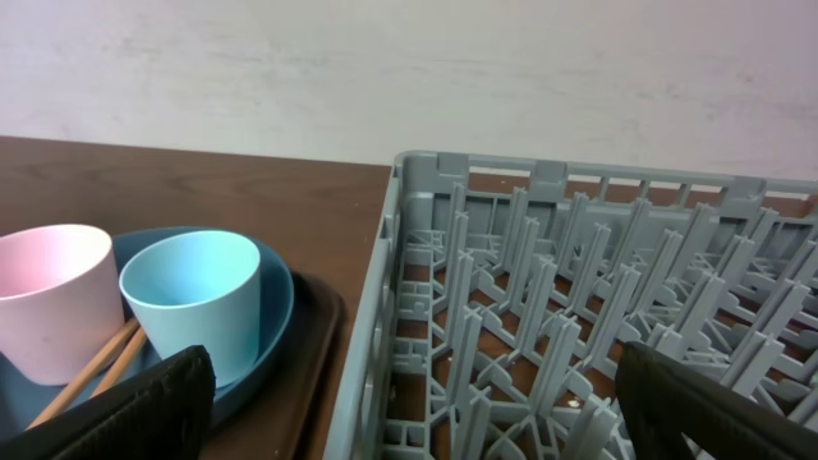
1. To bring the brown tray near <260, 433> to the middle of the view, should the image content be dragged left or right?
right
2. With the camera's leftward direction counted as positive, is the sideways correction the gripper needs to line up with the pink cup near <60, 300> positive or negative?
positive
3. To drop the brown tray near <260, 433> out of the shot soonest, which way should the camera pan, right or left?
right
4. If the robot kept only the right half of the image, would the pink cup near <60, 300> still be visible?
no
